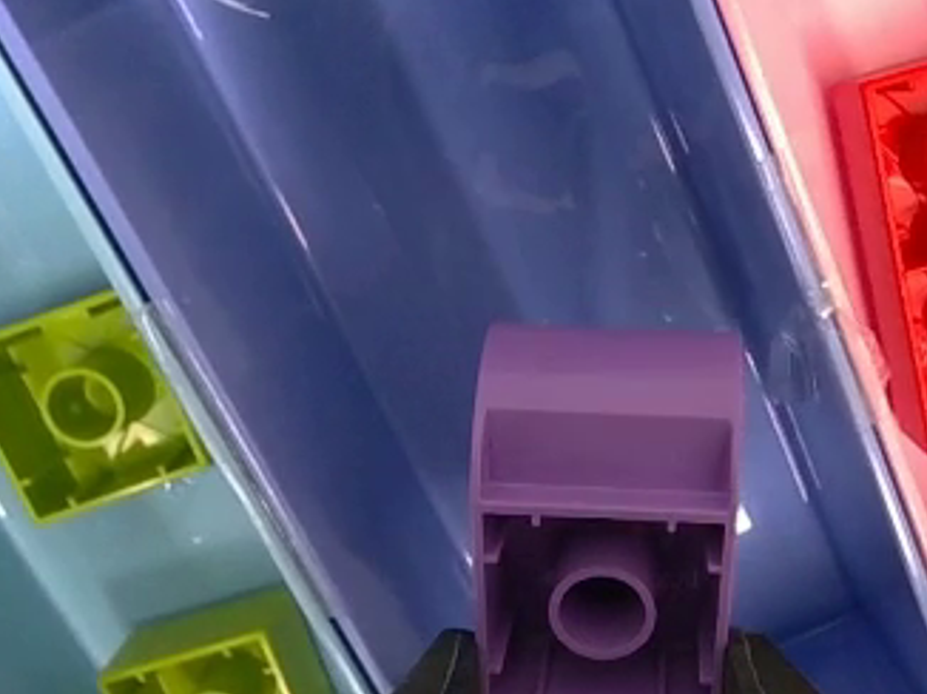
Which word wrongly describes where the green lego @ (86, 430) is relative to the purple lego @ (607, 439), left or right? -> Right.
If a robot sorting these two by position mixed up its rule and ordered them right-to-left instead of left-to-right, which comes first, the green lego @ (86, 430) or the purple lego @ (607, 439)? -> The purple lego.
